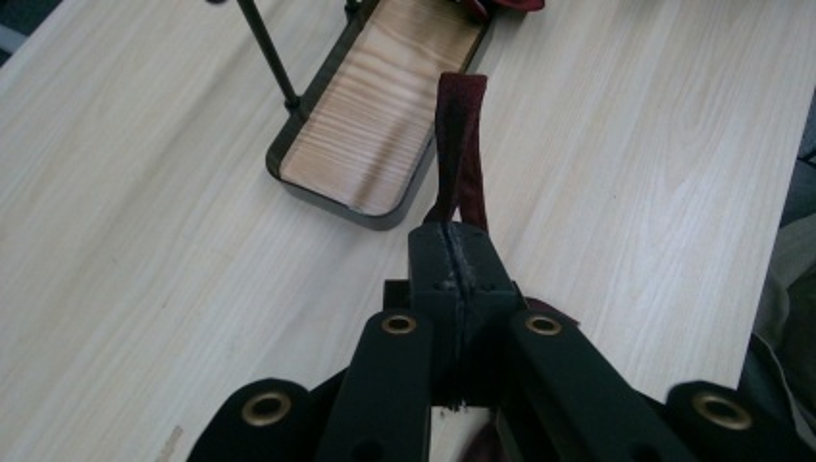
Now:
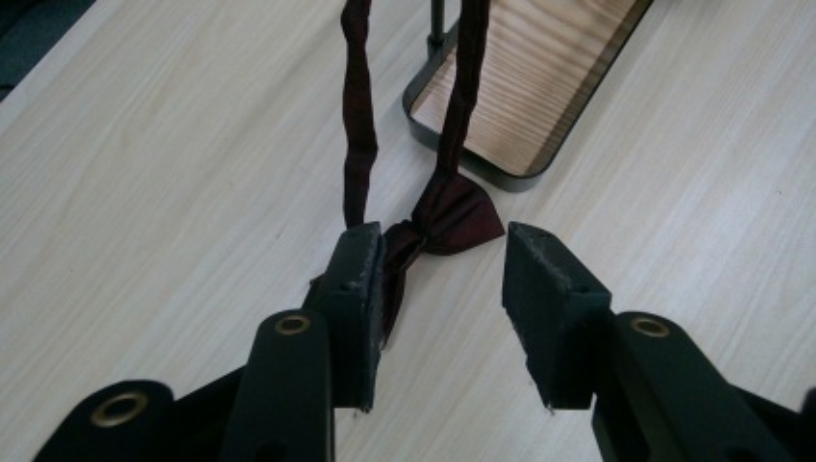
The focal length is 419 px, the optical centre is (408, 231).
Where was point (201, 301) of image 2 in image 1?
[88, 383]
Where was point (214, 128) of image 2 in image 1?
[96, 209]
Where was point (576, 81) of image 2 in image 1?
[426, 122]
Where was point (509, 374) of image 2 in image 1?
hidden
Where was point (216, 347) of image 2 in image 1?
[106, 428]
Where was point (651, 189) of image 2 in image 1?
[506, 209]
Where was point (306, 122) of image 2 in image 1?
[186, 191]
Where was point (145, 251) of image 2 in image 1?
[27, 341]
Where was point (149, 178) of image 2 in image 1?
[30, 267]
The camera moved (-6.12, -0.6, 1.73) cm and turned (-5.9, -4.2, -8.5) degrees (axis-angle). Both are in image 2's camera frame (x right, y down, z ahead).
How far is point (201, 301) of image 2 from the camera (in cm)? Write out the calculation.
Same point in image 1: (88, 383)
Lens distortion: small
Corrected for the turn = (88, 383) rotated by (5.9, 4.2, 8.5) degrees = (127, 287)
Parallax in x = 127 - 201 = -74 px
Pixels from centre = 127 - 408 = -281 px
Depth = (focal length * move right - pixels from centre * move ahead) / parallax = (419 * (-6.12) - (-281) * 1.73) / (-74) = (-2564.28 - (-486.13)) / (-74) = -2078.15 / (-74) = 28.1 cm
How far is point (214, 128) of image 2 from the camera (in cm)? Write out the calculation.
Same point in image 1: (96, 209)
Lens distortion: small
Corrected for the turn = (96, 209) rotated by (5.9, 4.2, 8.5) degrees = (146, 125)
Parallax in x = 146 - 214 = -68 px
Pixels from centre = 146 - 408 = -262 px
Depth = (focal length * move right - pixels from centre * move ahead) / parallax = (419 * (-6.12) - (-262) * 1.73) / (-68) = (-2564.28 - (-453.26)) / (-68) = -2111.02 / (-68) = 31.0 cm
